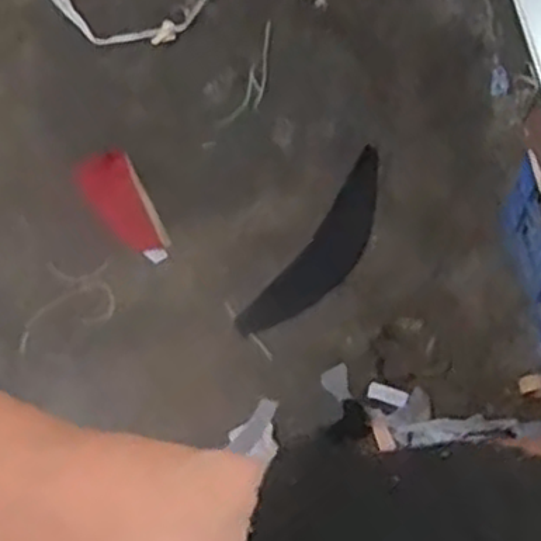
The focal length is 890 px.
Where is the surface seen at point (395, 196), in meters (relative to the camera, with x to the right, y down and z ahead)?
(0.163, -0.097, 1.152)

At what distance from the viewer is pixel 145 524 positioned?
23.0 cm

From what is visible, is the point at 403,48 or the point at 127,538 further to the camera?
the point at 403,48

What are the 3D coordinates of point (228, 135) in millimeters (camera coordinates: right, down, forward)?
(-54, -177, 1189)

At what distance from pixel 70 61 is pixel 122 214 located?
9.90 inches

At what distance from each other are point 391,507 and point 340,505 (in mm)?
11

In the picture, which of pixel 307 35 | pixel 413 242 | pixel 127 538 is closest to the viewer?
pixel 127 538

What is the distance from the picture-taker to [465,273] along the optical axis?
3.607 ft

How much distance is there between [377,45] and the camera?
1.224m

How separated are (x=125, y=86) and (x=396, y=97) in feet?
1.206

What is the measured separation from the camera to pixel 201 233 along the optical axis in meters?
1.150

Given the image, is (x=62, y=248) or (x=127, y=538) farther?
(x=62, y=248)

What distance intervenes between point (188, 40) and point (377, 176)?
0.331m

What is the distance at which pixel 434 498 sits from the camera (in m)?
0.197

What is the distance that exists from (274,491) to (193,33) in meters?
1.123

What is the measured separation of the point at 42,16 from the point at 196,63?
0.781ft

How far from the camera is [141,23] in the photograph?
127.0 cm

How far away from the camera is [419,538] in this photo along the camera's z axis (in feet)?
0.643

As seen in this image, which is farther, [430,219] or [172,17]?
[172,17]

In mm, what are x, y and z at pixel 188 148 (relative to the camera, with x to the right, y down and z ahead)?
(-105, -160, 1186)

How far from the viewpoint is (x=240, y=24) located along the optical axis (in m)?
1.250

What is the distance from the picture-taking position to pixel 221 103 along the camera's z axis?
47.57 inches

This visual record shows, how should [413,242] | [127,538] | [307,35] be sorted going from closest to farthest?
[127,538] → [413,242] → [307,35]
